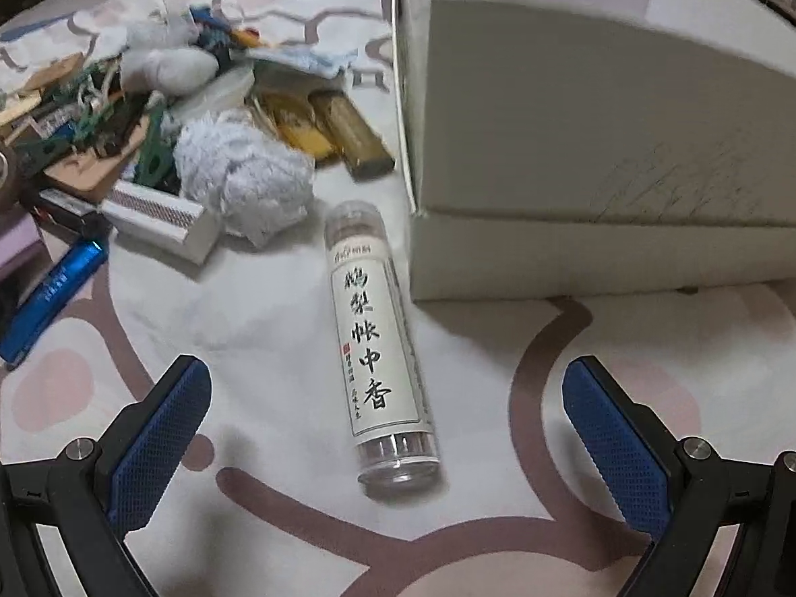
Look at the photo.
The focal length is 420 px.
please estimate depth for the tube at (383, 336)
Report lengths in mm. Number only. 125
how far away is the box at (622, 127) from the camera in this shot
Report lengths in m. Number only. 0.099
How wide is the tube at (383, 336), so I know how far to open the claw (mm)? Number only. 22
